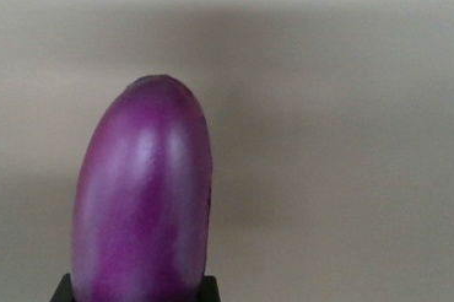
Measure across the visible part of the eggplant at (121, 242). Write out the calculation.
Physical size ≈ 3.8 cm
Endpoints: (71, 238), (204, 249)
Size in the image = √((204 − 71)² + (249 − 238)²) = 133 px
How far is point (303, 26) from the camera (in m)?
0.225
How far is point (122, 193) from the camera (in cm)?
12.2
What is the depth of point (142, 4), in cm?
22.7
